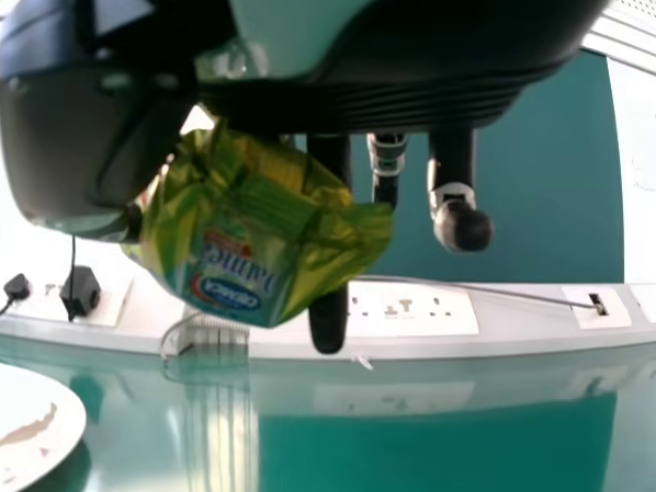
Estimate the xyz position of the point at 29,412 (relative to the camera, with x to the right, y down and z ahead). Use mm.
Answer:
(-212, 117, 234)

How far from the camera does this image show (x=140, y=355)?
0.482 m

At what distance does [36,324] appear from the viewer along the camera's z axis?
19.26 inches

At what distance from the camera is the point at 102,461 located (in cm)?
22.5

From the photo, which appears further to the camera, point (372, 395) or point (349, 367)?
point (349, 367)

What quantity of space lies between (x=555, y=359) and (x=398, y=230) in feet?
0.969

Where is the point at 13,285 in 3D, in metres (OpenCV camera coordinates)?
(-0.464, 0.059, 0.508)

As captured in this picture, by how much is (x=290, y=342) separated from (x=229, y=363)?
0.079 meters

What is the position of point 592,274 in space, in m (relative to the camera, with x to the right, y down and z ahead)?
(0.466, 0.052, 0.638)

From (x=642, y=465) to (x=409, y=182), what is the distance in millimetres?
497

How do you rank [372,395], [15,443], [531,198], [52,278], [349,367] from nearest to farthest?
[15,443]
[372,395]
[349,367]
[52,278]
[531,198]

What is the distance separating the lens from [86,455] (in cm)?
22.9

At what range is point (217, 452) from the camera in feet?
0.859

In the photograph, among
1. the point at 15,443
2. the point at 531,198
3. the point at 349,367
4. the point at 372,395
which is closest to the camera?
the point at 15,443

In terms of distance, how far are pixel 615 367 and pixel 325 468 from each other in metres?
0.409

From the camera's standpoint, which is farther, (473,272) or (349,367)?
(473,272)

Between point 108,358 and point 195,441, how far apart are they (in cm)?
25.0

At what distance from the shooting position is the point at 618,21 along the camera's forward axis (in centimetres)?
65.9

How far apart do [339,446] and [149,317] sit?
34.9 centimetres

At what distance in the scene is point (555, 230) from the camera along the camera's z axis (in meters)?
0.638

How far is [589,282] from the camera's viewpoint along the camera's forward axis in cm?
63.6

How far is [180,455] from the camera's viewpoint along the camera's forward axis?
251mm

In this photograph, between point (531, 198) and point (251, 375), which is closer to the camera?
point (251, 375)
